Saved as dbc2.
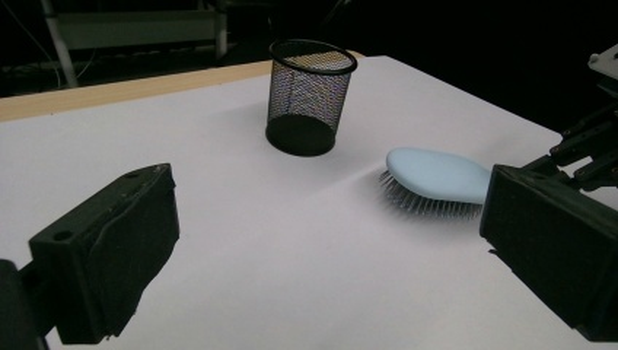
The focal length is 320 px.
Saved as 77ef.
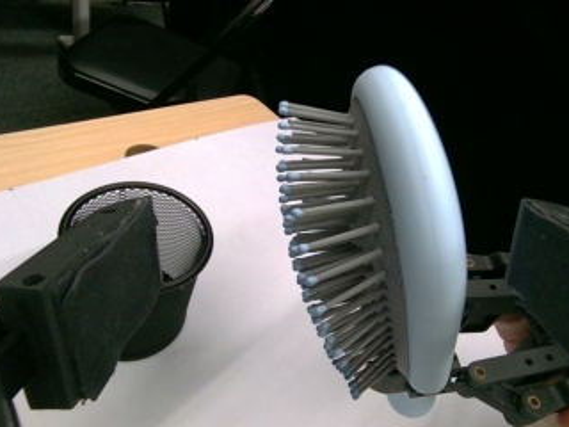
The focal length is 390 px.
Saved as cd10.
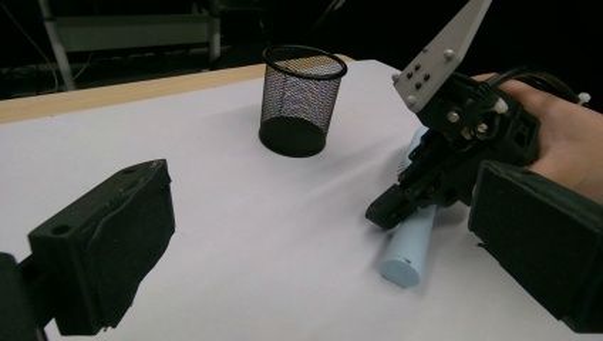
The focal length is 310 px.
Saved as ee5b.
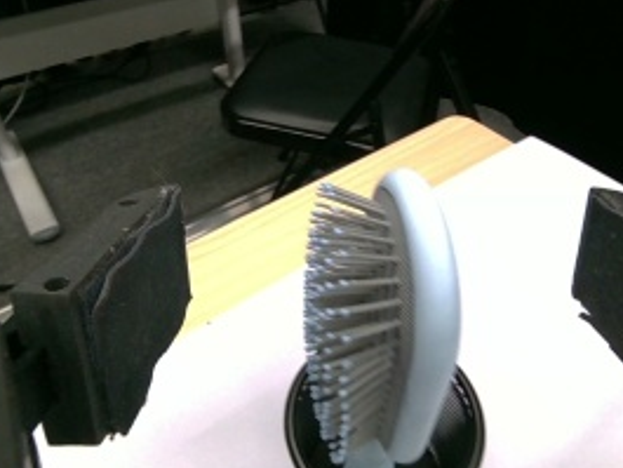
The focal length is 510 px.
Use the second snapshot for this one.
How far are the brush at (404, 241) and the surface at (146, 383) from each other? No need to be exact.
roughly 26 centimetres
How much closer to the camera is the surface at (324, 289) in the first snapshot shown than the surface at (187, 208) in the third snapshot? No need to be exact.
4 centimetres
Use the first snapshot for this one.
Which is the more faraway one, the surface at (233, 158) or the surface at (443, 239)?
the surface at (233, 158)
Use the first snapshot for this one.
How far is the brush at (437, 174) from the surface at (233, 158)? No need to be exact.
roughly 20 centimetres
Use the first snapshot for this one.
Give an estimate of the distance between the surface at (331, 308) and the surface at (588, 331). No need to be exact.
roughly 17 centimetres
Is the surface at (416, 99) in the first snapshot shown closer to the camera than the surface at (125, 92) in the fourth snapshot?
yes
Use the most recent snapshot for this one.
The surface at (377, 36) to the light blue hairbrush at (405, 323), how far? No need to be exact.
roughly 134 centimetres
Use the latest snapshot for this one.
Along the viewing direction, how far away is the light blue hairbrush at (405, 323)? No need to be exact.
roughly 13 centimetres
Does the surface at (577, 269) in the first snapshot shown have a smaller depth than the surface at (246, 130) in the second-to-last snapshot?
yes
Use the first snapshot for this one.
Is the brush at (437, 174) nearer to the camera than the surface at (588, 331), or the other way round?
the surface at (588, 331)
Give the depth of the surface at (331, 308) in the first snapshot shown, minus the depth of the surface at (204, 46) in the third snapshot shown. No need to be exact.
-200 centimetres
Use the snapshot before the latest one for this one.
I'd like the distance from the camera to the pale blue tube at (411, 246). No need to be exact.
roughly 24 centimetres
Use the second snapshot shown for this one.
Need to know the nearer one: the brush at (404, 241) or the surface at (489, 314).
the brush at (404, 241)
